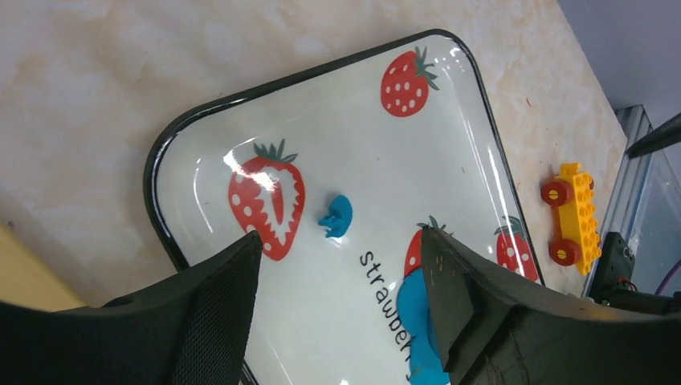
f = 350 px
Operator: I need the yellow board at 34,289 at the small blue scrap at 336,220. Do I move it left or right in the picture?
Robot: right
Operator: The small blue scrap stays put while the yellow board at 34,289 is moved to it. Is that move closer to the camera or farther from the camera?
Robot: farther
Operator: The small blue scrap is the goal: which vertical direction on screen gets the yellow board at 34,289 there?
Robot: up
